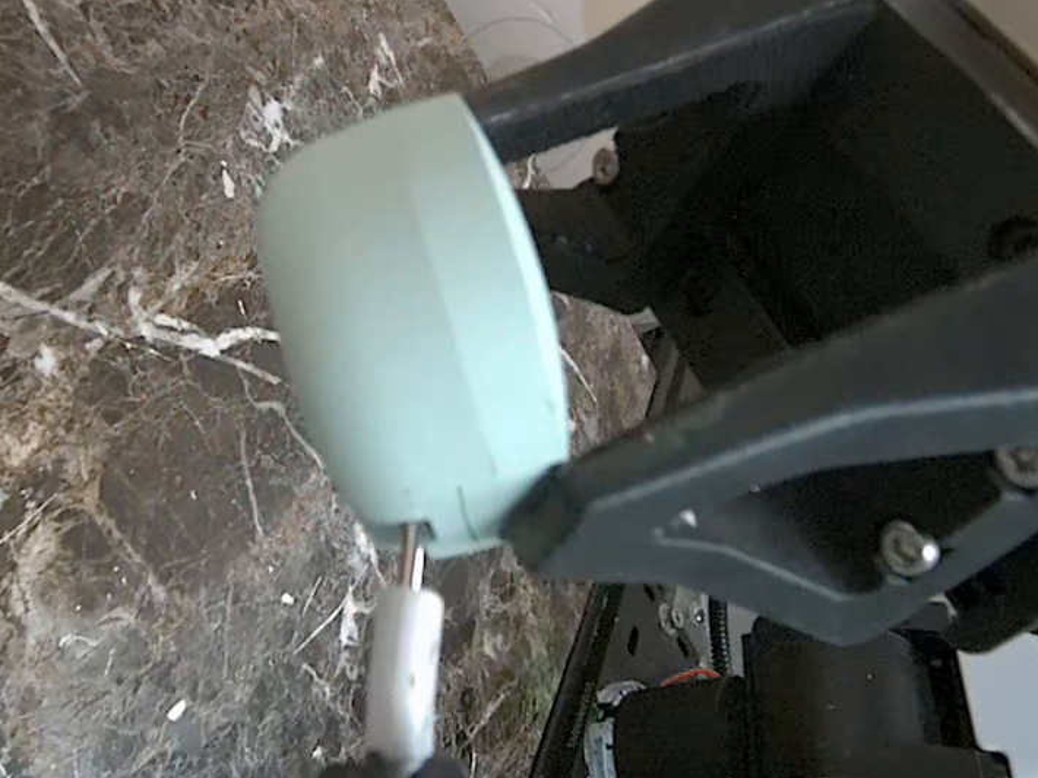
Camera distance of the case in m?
0.096
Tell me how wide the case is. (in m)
0.027
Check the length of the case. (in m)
0.045
